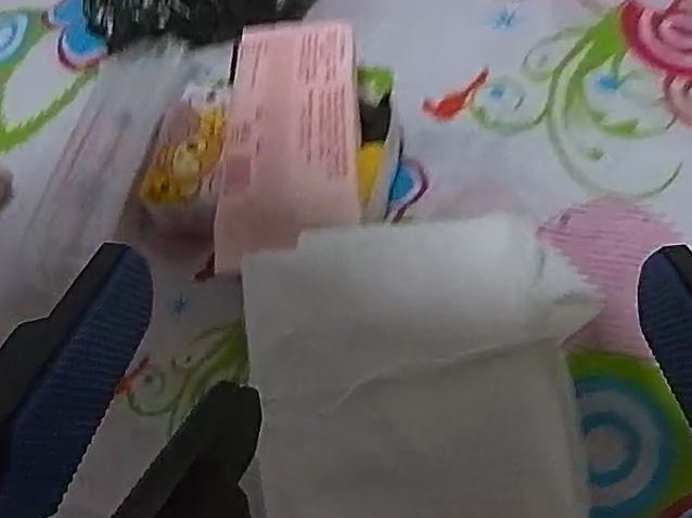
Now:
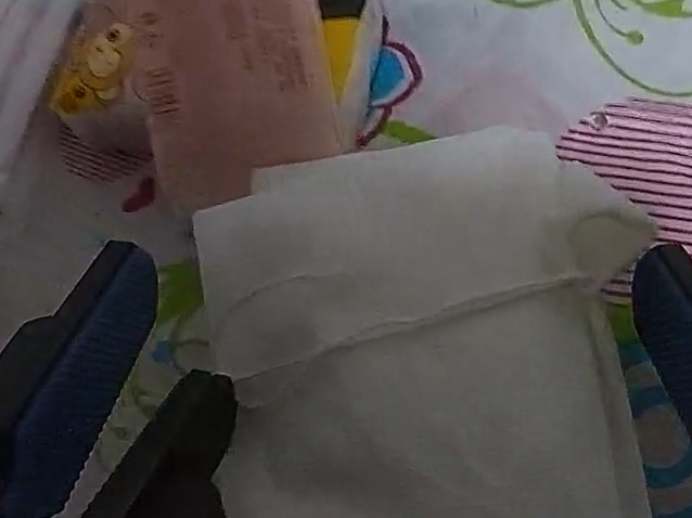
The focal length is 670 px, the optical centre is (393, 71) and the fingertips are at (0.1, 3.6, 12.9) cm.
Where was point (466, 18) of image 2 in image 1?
[463, 140]
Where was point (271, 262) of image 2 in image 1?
[306, 308]
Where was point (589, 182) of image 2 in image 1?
[560, 259]
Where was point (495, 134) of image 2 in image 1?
[490, 218]
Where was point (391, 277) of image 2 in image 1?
[404, 325]
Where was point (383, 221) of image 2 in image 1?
[400, 286]
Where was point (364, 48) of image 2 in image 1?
[386, 164]
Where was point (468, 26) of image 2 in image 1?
[464, 145]
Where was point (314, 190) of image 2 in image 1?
[345, 249]
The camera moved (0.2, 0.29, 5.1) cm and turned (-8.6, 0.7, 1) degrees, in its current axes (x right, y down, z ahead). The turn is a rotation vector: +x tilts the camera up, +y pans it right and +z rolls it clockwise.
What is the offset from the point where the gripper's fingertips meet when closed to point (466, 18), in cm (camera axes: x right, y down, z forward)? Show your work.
Same point in image 1: (463, 140)
Lens distortion: small
With the camera's turn undone = (463, 140) rotated by (8.6, -0.7, -1) degrees = (455, 38)
Parallax in y = 38 - 18 = 20 px
Pixels from centre = 38 - 71 = -33 px
Depth = (focal length × move down - pixels from centre × move ahead) / parallax = (670 × 0.29 - (-33) × 5.1) / 20 = (194.3 - (-168.3)) / 20 = 362.6 / 20 = 18.1 cm
Right of the camera = (x - centre x) × depth / focal length = (466 - 393) × 18.1 / 670 = 2.0 cm
Down from the camera = (y - centre y) × depth / focal length = (18 - 71) × 18.1 / 670 = -1.4 cm
From the fingertips = (right, down, depth) - fingertips = (2.0, -1.4, 18.1) - (0.1, 3.6, 12.9) = (1.9, -5.0, 5.2) cm
If I closed now, would that point be between the fingertips? no
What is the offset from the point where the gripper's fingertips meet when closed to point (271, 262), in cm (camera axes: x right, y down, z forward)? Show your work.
Same point in image 1: (306, 308)
Lens distortion: too large to triangulate
Depth ≈ 10.9 cm
Right of the camera = (x - centre x) × depth / focal length = (271 - 393) × 10.9 / 670 = -2.0 cm
Down from the camera = (y - centre y) × depth / focal length = (262 - 71) × 10.9 / 670 = 3.1 cm
From the fingertips = (right, down, depth) - fingertips = (-2.0, 3.1, 10.9) - (0.1, 3.6, 12.9) = (-2.1, -0.5, -2.0) cm
If I closed now, would that point be between the fingertips? maybe
